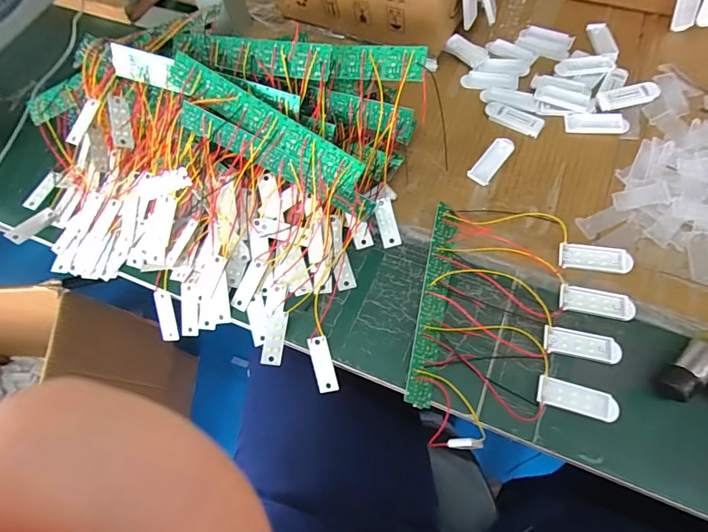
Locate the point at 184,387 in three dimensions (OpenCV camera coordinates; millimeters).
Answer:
(-383, 276, 917)

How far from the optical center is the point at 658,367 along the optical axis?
31.5 cm

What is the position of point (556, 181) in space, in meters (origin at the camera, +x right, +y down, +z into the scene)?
(0.191, -0.080, 0.383)

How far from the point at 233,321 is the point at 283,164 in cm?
14.3

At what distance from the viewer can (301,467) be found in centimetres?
40.0

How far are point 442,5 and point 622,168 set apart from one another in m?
0.23

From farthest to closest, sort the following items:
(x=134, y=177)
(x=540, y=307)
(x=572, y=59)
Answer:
1. (x=572, y=59)
2. (x=134, y=177)
3. (x=540, y=307)

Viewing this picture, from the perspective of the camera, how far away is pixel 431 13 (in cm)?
39.4

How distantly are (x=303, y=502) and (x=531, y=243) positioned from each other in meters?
0.32

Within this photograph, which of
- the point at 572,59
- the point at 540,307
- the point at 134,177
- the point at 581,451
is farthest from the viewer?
the point at 572,59

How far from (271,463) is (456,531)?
0.26m

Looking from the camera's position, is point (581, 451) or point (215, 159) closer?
point (581, 451)

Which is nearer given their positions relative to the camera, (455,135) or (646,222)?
(646,222)

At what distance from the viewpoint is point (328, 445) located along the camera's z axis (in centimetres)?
41.8

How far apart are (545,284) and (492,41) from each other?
290 millimetres

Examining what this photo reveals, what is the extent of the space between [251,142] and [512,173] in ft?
0.80

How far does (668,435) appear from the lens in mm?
301

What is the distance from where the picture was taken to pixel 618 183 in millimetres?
372

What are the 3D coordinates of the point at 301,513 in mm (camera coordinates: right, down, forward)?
(-49, 229, 375)

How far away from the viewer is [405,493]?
0.43m

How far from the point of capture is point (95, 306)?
2.127ft

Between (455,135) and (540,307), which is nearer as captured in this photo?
(540,307)

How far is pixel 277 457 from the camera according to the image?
0.40 metres
